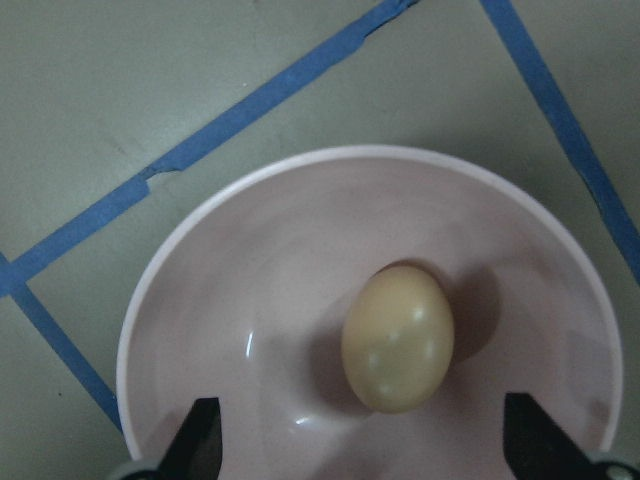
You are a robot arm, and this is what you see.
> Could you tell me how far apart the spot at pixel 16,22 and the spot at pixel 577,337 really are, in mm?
237mm
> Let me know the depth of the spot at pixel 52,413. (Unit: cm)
21.9cm
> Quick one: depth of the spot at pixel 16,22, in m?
0.185m
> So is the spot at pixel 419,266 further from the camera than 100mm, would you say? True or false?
true
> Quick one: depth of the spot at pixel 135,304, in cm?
13.3cm
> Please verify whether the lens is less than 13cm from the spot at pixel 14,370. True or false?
false
